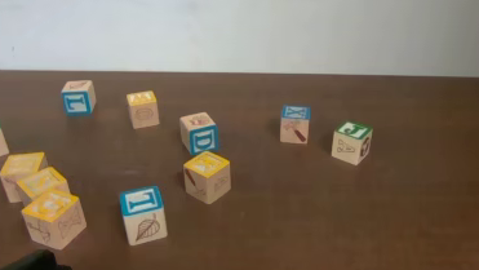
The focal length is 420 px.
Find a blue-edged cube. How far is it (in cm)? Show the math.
Pixel: (79, 89)
Endpoints: (77, 80), (80, 113)
Size in the image = sqrt((80 - 77)^2 + (113 - 80)^2) = 33 px
Actual size ≈ 4.1 cm
Distance = focal length * actual size / size in the image = 420 * 4.1 / 33 = 52.2 cm
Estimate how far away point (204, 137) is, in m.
0.431
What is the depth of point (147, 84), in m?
0.584
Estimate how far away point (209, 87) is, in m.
0.579
